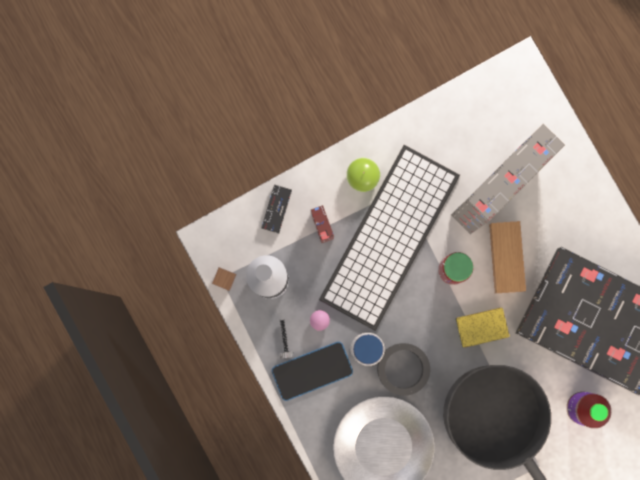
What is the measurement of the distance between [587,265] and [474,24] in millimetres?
1017

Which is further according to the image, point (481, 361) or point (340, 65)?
point (340, 65)

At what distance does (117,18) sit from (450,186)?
1.184 meters

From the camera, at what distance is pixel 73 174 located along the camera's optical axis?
342.6cm

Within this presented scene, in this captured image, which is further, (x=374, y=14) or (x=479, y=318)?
(x=374, y=14)

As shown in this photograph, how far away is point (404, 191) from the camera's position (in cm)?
269.7

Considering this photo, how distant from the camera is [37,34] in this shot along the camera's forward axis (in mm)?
3452

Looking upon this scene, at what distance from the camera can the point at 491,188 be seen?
241.0 cm

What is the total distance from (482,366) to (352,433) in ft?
0.952

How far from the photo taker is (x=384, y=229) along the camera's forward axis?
2689mm

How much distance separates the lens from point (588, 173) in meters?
2.714

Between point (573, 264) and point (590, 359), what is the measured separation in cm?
18.9

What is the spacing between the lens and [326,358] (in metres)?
2.678

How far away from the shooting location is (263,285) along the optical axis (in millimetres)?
2471

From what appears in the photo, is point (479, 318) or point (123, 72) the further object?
point (123, 72)

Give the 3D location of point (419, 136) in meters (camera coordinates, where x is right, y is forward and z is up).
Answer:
(0.202, 2.720, 0.210)

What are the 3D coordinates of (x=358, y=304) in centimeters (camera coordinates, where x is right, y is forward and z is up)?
(7.7, 267.8, -12.9)

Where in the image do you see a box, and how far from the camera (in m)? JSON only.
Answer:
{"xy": [322, 224], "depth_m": 2.623}
